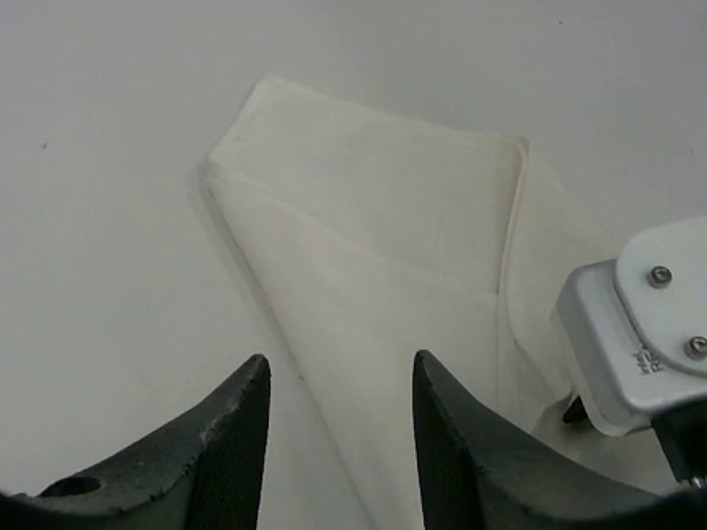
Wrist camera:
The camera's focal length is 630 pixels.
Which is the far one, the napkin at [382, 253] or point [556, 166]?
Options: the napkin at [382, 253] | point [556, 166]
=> point [556, 166]
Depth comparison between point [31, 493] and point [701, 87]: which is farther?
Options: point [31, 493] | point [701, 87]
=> point [701, 87]
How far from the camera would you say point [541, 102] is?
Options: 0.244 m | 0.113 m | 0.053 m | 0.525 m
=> 0.525 m
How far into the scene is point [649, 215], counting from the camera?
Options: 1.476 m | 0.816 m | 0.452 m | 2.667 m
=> 0.452 m
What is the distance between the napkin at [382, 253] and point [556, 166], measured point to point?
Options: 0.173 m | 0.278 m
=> 0.173 m
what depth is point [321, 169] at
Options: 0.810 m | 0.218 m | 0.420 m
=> 0.420 m
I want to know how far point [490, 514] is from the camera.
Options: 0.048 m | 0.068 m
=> 0.068 m
